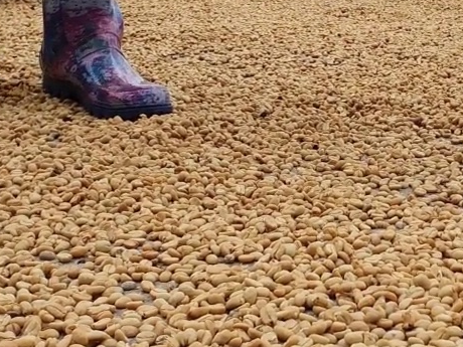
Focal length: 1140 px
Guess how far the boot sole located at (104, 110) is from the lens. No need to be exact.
144 cm.
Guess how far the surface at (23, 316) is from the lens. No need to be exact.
99 cm.
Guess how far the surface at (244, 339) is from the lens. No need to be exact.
96 cm.
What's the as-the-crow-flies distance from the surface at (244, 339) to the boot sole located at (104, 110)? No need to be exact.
57 cm.
